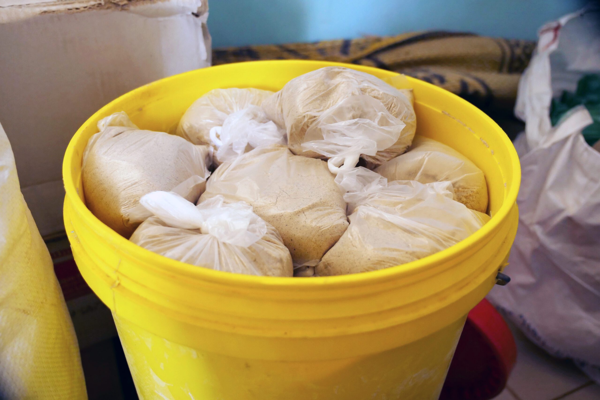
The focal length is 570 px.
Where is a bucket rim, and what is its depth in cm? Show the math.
Position in the image: (289, 279)
Endpoints: (66, 200), (512, 207)
Span in the image = sqrt((512 - 66)^2 + (207 - 200)^2) = 446 px
Actual span ≈ 28.6 cm
Distance from the camera = focal length * actual span / span in the image = 570 * 28.6 / 446 = 36.6 cm
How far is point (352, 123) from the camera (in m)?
0.499
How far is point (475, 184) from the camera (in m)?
0.504
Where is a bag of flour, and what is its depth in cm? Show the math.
Position in the image: (395, 223)
Endpoints: (316, 266), (485, 214)
Span in the image = sqrt((485 - 316)^2 + (266 - 214)^2) = 177 px
Actual span ≈ 13.6 cm
Distance from the camera = focal length * actual span / span in the image = 570 * 13.6 / 177 = 43.8 cm
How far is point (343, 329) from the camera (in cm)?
35.8
